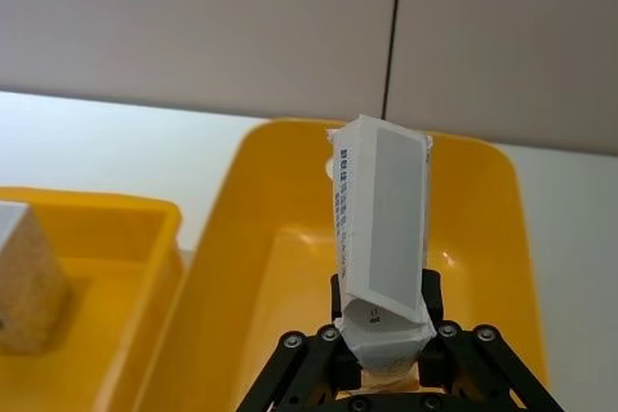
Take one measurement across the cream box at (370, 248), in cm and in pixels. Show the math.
Actual size ≈ 2.6 cm
Endpoints: (335, 250), (424, 247)
Apparent size = √((424 - 335)² + (250 - 247)²) = 89 px
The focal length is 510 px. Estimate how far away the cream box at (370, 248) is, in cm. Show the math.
Depth = focal length × actual size / apparent size = 510 × 2.6 / 89 = 14.9 cm
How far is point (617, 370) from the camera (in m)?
0.411
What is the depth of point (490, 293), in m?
0.386
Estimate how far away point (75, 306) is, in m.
0.389
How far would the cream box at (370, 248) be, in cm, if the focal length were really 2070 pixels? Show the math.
Depth = focal length × actual size / apparent size = 2070 × 2.6 / 89 = 60.5 cm
